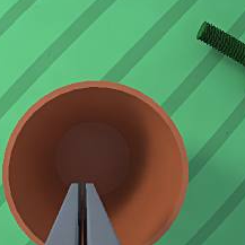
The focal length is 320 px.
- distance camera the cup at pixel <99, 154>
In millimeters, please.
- The cup at pixel <99, 154> is at a depth of 233 mm.
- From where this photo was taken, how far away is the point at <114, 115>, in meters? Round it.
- Measured from the camera, the point at <114, 115> is 0.20 m away.
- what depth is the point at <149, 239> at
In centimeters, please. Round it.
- Relative to the camera, the point at <149, 239> sits at a depth of 15 cm.
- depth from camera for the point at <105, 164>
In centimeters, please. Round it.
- The point at <105, 164> appears at a camera distance of 23 cm.
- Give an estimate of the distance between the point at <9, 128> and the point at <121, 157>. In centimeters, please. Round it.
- From the point at <9, 128> to the point at <121, 157> it is 9 cm.
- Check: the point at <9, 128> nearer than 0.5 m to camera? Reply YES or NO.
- YES
